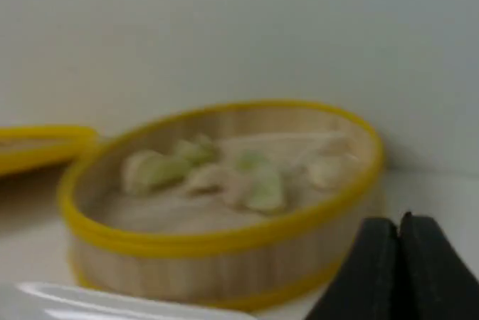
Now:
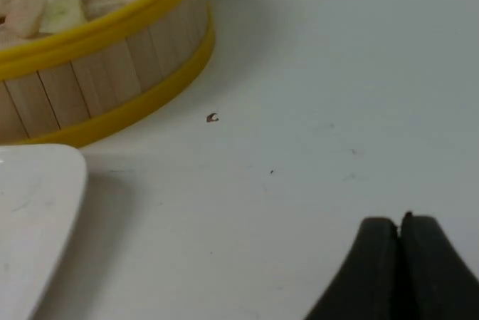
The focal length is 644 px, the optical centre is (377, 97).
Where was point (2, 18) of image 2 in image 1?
[218, 188]
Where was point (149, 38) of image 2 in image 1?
[333, 228]
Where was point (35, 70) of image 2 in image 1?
[243, 249]
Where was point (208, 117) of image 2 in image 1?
hidden
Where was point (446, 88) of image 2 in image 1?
out of view
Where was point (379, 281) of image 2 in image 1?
on the gripper
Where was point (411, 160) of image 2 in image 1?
out of view
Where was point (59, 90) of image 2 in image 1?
[257, 266]
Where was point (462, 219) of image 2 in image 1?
out of view
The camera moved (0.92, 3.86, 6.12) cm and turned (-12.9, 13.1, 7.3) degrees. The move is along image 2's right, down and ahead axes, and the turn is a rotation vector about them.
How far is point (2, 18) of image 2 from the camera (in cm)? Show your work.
Same point in image 1: (218, 188)
Lens distortion: small
With the camera's turn undone = (218, 188) rotated by (12.9, -13.1, -7.3) degrees = (57, 74)
Shift in y = 74 - 18 = 56 px
Pixels from centre = 74 - 97 = -23 px
Depth = (focal length × move down - pixels from centre × move ahead) / shift = (644 × 3.86 - (-23) × 6.12) / 56 = (2485.84 - (-140.76)) / 56 = 2626.6 / 56 = 46.9 cm
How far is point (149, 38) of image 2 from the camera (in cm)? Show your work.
Same point in image 1: (333, 228)
Lens distortion: small
With the camera's turn undone = (333, 228) rotated by (12.9, -13.1, -7.3) degrees = (191, 97)
Shift in y = 97 - 38 = 59 px
Pixels from centre = 97 - 97 = 0 px
Depth = (focal length × move down - pixels from centre × move ahead) / shift = (644 × 3.86 - 0 × 6.12) / 59 = (2485.84 - 0) / 59 = 2485.84 / 59 = 42.1 cm
